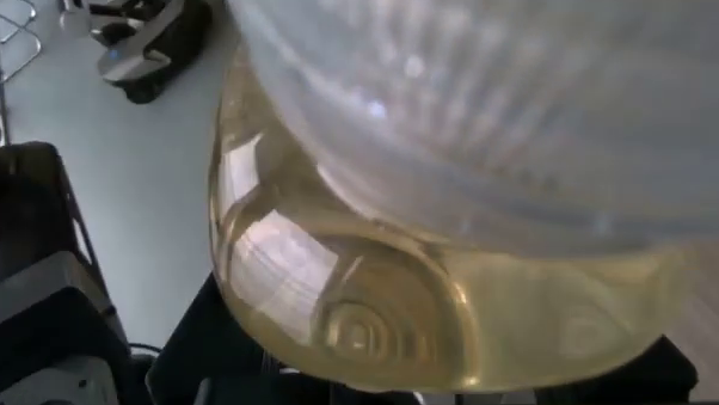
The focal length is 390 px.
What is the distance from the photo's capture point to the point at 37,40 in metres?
2.31

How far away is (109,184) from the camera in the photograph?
65.47 inches

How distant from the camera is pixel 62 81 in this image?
6.813 ft

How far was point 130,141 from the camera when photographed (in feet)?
5.68

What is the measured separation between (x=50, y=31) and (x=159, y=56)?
1233 millimetres

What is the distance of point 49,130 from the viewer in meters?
1.93

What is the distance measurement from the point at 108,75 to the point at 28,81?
98.8 cm

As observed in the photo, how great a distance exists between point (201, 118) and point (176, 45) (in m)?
0.36

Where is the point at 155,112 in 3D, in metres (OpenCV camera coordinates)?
(-0.924, -0.408, 1.759)

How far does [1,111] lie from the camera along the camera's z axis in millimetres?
2104

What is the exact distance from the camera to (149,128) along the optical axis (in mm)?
1731

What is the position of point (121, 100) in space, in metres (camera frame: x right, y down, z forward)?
(-1.152, -0.492, 1.867)

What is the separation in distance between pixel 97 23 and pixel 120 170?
0.64m

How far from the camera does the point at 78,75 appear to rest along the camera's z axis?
2.06 metres

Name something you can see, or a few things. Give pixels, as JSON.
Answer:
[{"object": "bottle", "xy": [452, 232]}]
